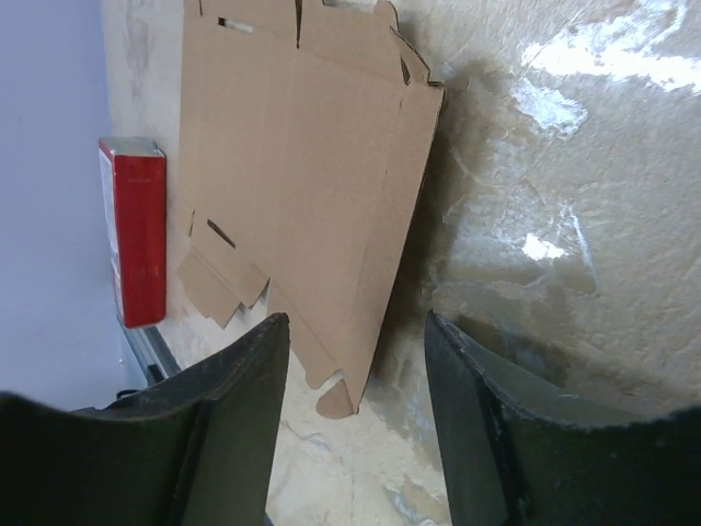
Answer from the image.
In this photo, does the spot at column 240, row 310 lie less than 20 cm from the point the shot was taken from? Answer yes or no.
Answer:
No
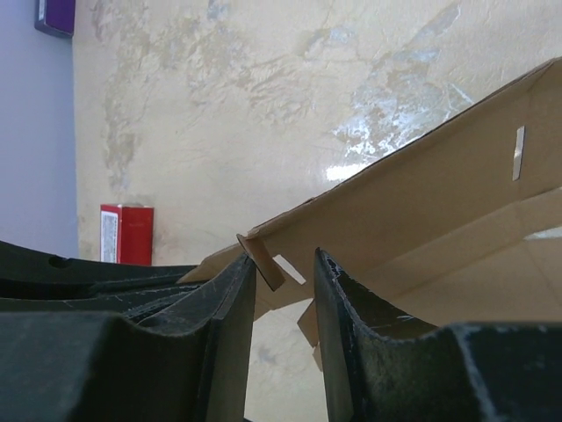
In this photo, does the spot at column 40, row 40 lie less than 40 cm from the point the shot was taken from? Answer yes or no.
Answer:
No
